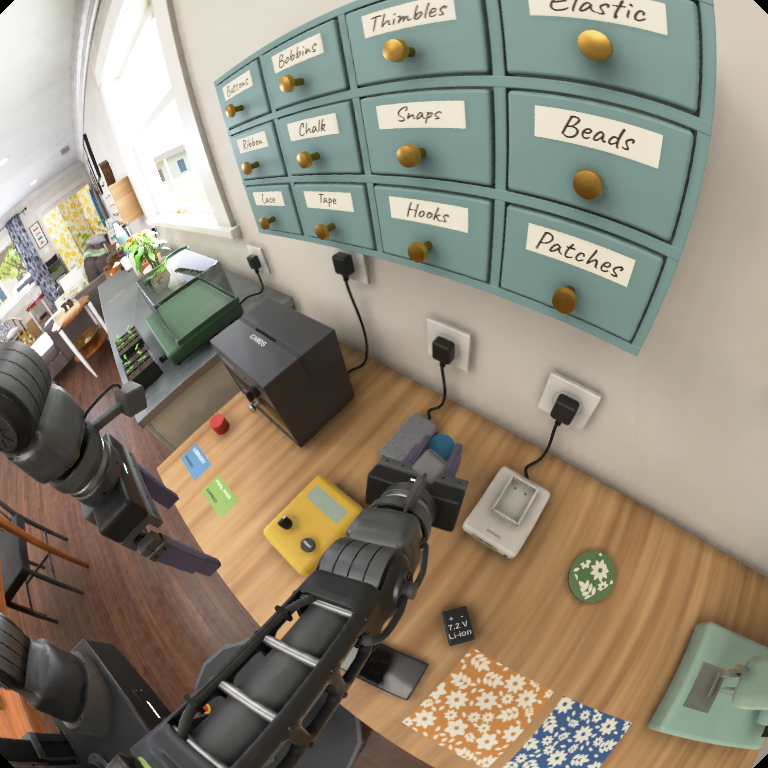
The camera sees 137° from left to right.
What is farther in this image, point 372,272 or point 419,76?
point 372,272

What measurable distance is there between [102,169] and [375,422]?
10.271 feet

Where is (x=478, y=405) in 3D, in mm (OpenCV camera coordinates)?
(183, 42, 602)

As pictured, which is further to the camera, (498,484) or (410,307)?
(410,307)

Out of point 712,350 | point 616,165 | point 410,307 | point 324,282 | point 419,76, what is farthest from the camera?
point 324,282

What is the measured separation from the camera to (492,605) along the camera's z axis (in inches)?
15.09

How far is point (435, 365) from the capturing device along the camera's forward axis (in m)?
0.613

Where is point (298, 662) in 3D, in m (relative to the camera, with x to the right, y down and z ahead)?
(-0.052, 0.169, 0.139)

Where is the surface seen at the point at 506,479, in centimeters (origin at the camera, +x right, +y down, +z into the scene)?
(20.2, 15.7, 48.8)

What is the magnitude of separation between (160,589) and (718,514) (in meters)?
1.946

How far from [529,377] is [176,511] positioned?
1687 mm

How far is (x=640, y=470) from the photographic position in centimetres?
39.7

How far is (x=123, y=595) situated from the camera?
99.7 centimetres

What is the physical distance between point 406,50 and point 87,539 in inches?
94.73

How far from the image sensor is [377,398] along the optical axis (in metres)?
0.674

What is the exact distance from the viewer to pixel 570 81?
9.8 cm

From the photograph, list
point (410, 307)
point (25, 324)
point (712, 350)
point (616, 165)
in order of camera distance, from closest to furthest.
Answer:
point (616, 165) < point (712, 350) < point (410, 307) < point (25, 324)

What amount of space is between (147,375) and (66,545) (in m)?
1.875

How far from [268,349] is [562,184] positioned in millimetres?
496

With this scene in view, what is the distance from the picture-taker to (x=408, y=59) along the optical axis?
0.133 meters

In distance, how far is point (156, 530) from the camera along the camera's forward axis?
49.24 inches

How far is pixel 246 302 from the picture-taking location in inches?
33.31

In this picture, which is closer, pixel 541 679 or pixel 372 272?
pixel 541 679
